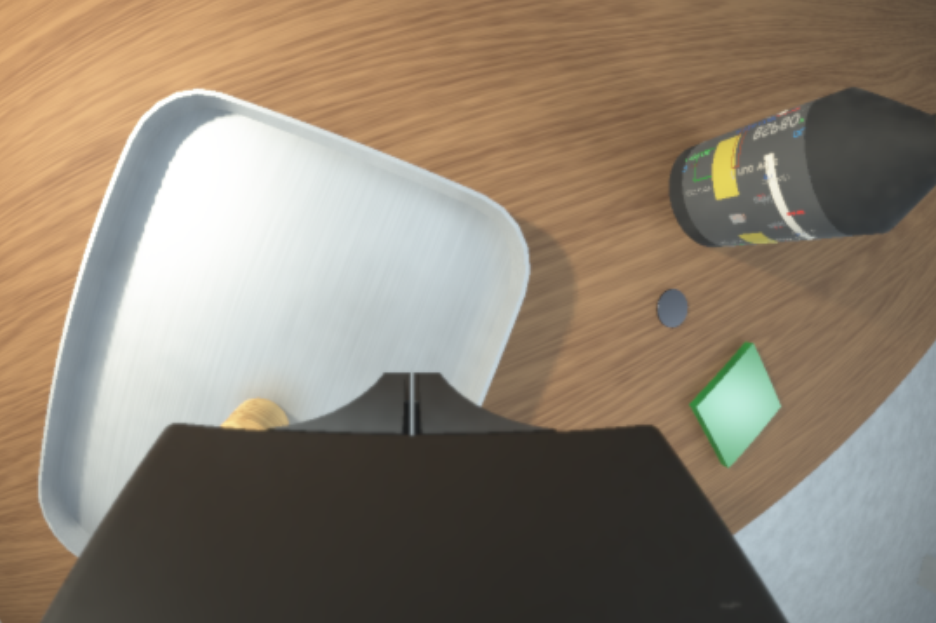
Sideways, where's the tray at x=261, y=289 compared to the fingertips? Roughly is fine. Say it as you would aloud.
Eight centimetres left
Describe the move, relative to the hand, that would put the fingertips at the tile. Roughly is fine. Say it as you would aloud.
Twenty-two centimetres right / nine centimetres down / eleven centimetres forward
Going 40 centimetres along the direction the fingers point: short of the point at x=634, y=169 still? Write 1 for yes and 0 for no.
0
left or right of the gripper, the bottle?
Right
Tell me which is closer to the gripper: the point at x=407, y=178 or the coin.
The point at x=407, y=178
From the jaws, how far left or right is the point at x=634, y=169? Roughly is fine. Say it as you would aloud.
Fourteen centimetres right
How far must you still advance to be level with the tray? Roughly is fine. Say it as you would aloud.
Eleven centimetres
